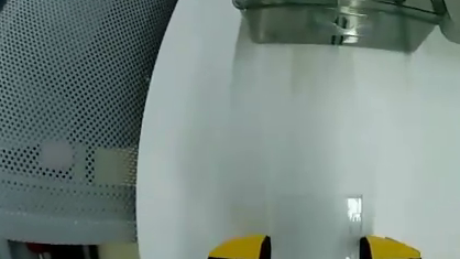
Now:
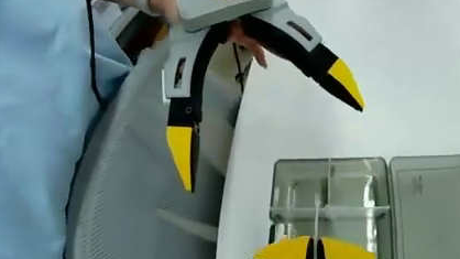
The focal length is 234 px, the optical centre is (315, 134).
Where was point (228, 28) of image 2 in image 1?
out of view
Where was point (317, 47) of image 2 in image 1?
out of view
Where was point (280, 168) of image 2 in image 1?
out of view
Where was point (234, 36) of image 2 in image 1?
out of view
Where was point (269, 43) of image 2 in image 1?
out of view
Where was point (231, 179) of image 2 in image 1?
out of view
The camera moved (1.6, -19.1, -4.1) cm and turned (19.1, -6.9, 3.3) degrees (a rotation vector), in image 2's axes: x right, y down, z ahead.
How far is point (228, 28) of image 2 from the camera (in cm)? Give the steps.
Match in image 1: out of view, so can't triangulate
Estimated depth ~ 19.6 cm
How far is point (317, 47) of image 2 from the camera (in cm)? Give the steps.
Match in image 1: out of view, so can't triangulate
Estimated depth ~ 19.0 cm
